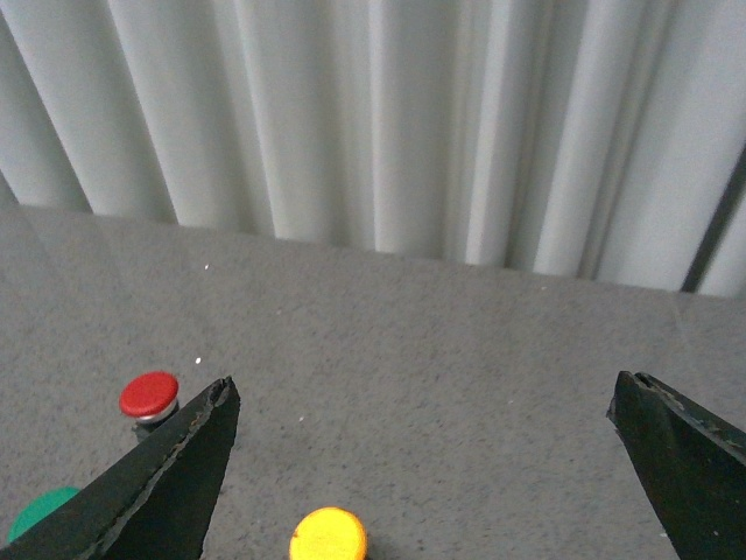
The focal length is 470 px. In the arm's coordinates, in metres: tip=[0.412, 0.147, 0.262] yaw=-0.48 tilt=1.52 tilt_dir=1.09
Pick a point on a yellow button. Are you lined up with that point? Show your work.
Yellow button: at (330, 533)
Going straight down, the gripper lands: below the image
Error right in the image ≈ -0.040 m
Error up in the image ≈ 0.059 m
Image right, in the arm's axes = (cos(yaw), sin(yaw)) = (cos(-0.48), sin(-0.48)) = (0.887, -0.462)
Image up, in the arm's axes = (-sin(yaw), cos(yaw)) = (0.462, 0.887)
Move = error right · image right + error up · image up = -0.040 · (0.887, -0.462) + 0.059 · (0.462, 0.887) = (-0.008, 0.071) m
Target = tip + move = (0.412, 0.147) + (-0.008, 0.071) = (0.404, 0.218) m
Length of the move = √((-0.008)² + 0.071²) = 0.071 m
Lined up (within 0.02 m)? 0.071 ≥ 0.02, so no
